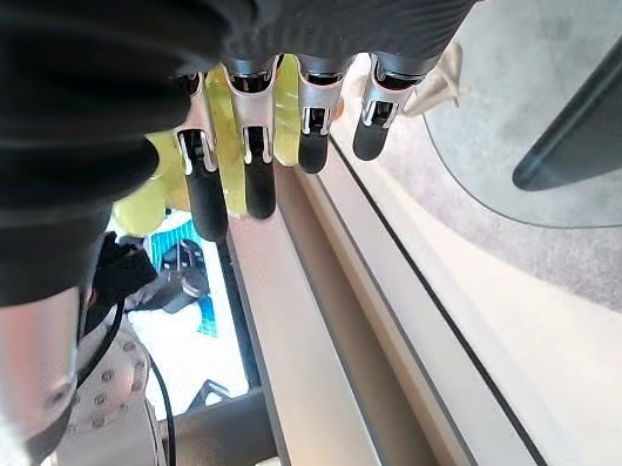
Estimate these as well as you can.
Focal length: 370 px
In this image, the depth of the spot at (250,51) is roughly 9.0 cm.
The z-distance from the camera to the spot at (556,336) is 109.5 cm.
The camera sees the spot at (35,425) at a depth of 10.5 cm.
